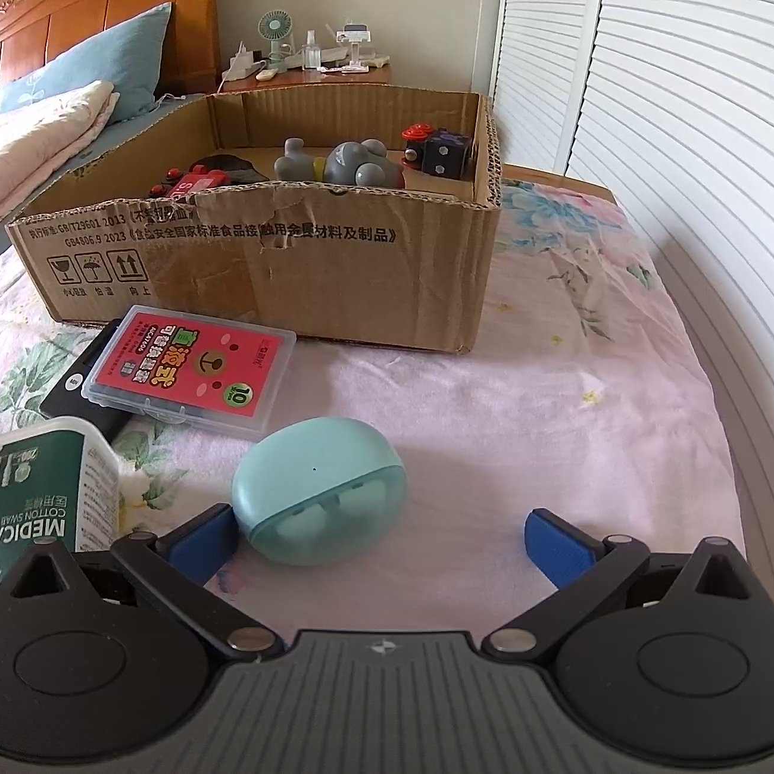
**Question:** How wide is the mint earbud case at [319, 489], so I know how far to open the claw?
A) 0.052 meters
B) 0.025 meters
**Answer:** A)

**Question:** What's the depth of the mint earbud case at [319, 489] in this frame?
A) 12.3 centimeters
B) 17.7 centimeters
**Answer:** A)

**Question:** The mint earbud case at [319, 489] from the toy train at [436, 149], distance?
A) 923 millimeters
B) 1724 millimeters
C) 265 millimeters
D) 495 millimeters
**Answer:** C)

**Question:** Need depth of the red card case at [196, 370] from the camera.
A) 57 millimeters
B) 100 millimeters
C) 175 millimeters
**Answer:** C)

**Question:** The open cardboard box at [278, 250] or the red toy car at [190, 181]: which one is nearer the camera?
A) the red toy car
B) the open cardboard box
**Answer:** B)

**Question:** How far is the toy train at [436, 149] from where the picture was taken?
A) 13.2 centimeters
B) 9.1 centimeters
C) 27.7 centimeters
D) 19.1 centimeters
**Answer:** C)

